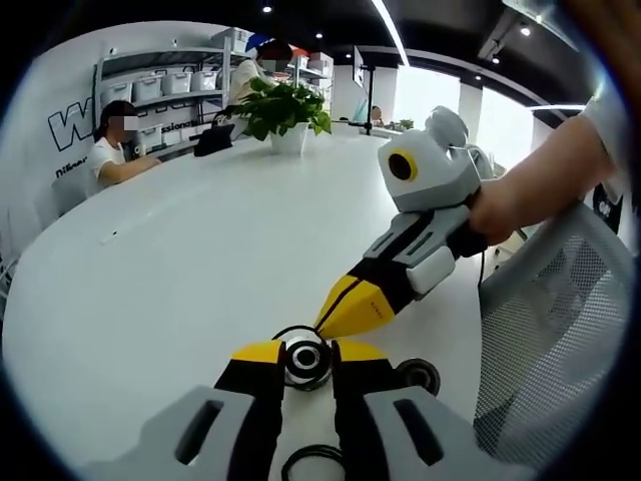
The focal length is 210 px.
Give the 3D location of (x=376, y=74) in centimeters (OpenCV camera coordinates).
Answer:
(131.6, -387.5, 353.6)

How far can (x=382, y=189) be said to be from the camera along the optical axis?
1.550 ft

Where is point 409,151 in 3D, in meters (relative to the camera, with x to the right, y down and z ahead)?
(0.068, -0.069, 0.137)

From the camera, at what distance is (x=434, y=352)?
154mm

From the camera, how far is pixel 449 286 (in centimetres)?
22.3

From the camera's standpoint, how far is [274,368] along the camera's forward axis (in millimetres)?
81

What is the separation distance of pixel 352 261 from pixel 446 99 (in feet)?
16.529

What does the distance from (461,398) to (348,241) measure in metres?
0.238

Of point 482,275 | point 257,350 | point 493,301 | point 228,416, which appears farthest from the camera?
point 482,275

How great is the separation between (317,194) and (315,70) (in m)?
3.808

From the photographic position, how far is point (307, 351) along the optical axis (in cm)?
13.6

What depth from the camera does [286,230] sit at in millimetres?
306

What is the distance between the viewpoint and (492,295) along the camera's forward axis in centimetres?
20.3

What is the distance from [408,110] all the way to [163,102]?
446.3 cm

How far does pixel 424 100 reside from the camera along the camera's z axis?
336.7 cm

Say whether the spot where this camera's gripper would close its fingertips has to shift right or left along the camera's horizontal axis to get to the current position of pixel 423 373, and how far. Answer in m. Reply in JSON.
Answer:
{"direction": "right", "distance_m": 0.074}

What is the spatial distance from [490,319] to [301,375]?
0.779 feet

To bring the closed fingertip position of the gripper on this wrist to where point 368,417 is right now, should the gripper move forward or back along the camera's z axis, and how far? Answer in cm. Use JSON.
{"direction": "back", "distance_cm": 6.9}

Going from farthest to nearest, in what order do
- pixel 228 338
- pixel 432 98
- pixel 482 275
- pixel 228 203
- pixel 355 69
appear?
pixel 432 98, pixel 355 69, pixel 228 203, pixel 482 275, pixel 228 338

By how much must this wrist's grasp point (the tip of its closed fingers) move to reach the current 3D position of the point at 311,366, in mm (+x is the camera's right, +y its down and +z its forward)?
(-8, 22, 10)

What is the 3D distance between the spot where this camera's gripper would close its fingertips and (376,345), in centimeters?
7.3

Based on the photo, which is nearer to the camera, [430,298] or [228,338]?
[228,338]

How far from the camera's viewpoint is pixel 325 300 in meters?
0.205

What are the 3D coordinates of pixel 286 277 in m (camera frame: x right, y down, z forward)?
(-0.034, 0.035, 0.230)

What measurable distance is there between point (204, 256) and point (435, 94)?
5.126 metres

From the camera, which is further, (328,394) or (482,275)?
(482,275)

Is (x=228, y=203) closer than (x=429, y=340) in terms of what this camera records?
No
